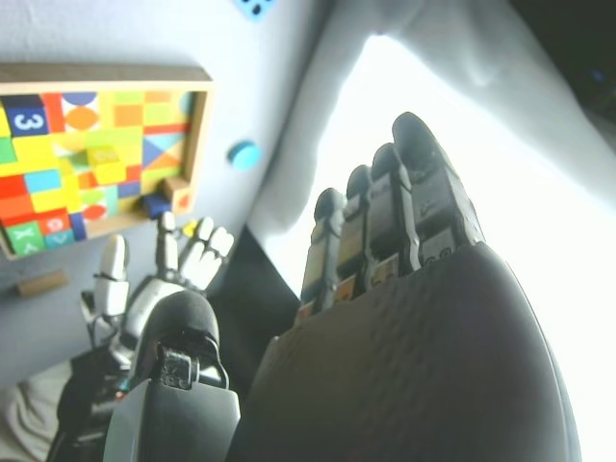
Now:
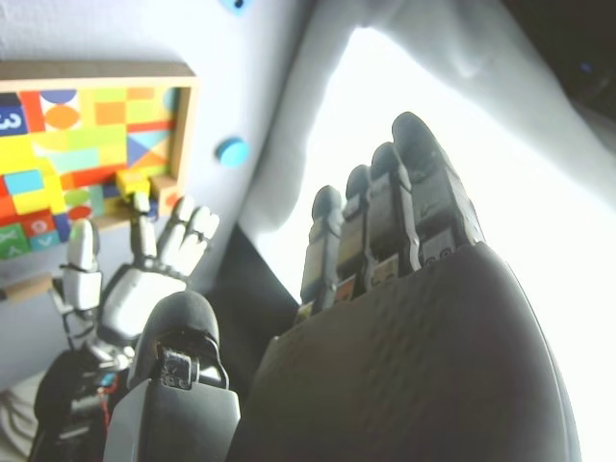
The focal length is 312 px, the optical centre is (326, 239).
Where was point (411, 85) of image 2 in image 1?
[424, 92]
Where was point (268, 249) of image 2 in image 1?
[276, 252]
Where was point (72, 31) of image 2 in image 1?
[94, 35]
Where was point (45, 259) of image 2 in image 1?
[59, 257]
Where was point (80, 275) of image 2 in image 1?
moved
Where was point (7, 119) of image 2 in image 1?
[30, 120]
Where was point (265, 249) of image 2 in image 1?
[273, 252]
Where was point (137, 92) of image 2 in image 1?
[154, 96]
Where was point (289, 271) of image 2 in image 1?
[294, 275]
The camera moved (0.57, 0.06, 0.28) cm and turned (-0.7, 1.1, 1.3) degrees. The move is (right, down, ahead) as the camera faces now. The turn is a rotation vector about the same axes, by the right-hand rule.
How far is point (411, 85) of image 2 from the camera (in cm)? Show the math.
Match in image 1: (424, 92)
Lens distortion: small
With the camera's turn undone = (424, 92) rotated by (0.7, -1.1, -1.3) degrees = (415, 86)
Shift in x = 415 − 411 = 4 px, too small to triangulate
Estimated depth ≈ 38.3 cm
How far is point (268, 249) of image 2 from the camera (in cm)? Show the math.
Match in image 1: (276, 252)
Lens distortion: small
With the camera's turn undone = (276, 252) rotated by (0.7, -1.1, -1.3) degrees = (270, 249)
Shift in x = 270 − 268 = 2 px, too small to triangulate
Estimated depth ≈ 73.1 cm
